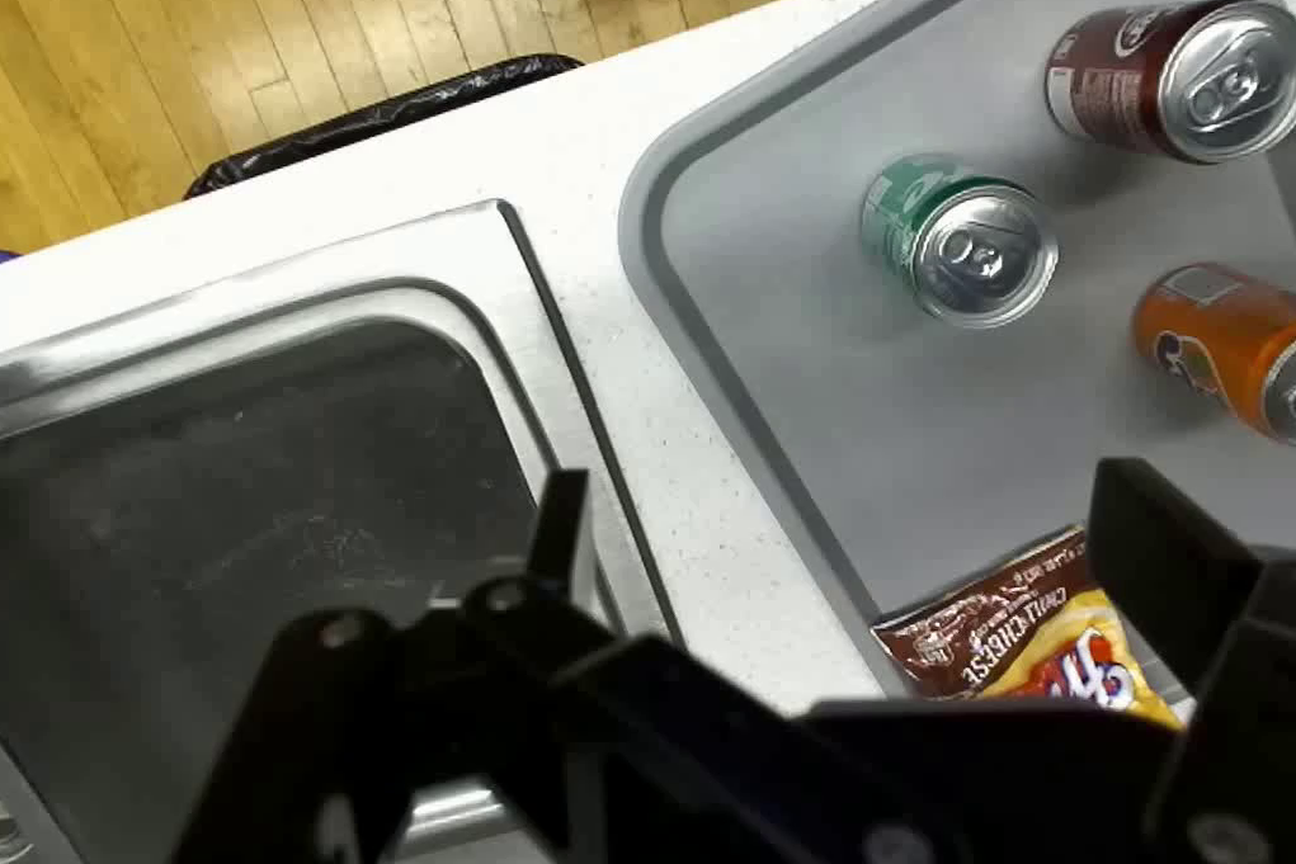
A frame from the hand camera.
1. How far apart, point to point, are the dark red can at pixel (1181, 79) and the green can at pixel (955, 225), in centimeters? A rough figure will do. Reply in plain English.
The direct distance between the dark red can at pixel (1181, 79) and the green can at pixel (955, 225) works out to 9 cm.
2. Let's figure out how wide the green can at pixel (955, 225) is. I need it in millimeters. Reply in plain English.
Side to side, the width of the green can at pixel (955, 225) is about 52 mm.
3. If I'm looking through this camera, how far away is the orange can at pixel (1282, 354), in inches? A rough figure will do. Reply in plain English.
The distance between the lens and the orange can at pixel (1282, 354) is 14 in.
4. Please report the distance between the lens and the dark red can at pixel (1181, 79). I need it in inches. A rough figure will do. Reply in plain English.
The camera is separated from the dark red can at pixel (1181, 79) by 13 in.
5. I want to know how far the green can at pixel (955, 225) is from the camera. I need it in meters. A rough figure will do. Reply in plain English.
Seen from the camera, the green can at pixel (955, 225) lies at a depth of 0.34 m.
